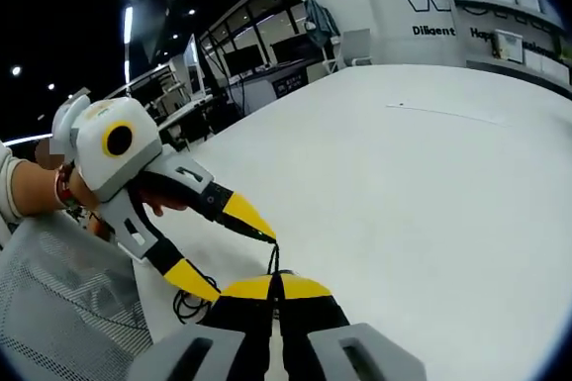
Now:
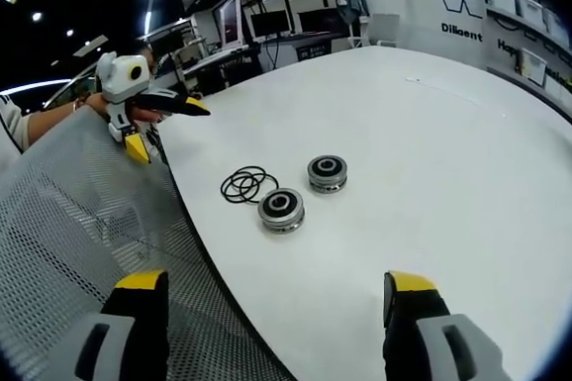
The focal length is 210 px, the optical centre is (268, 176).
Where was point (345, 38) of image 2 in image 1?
[320, 62]
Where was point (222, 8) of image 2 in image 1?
[185, 55]
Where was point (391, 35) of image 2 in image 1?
[365, 51]
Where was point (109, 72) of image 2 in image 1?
moved
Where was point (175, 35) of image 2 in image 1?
[154, 82]
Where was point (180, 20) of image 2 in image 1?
[159, 66]
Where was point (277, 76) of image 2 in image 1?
[245, 127]
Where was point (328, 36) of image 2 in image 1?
[302, 64]
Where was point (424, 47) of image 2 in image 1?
[400, 57]
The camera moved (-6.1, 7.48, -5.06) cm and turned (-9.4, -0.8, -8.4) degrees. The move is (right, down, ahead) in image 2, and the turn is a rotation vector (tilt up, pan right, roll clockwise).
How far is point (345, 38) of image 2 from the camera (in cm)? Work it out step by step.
In image 1: (320, 62)
Lens distortion: too large to triangulate
Estimated depth ≈ 197.6 cm
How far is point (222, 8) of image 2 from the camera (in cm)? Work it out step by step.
In image 1: (185, 55)
Lens distortion: too large to triangulate
Estimated depth ≈ 74.0 cm
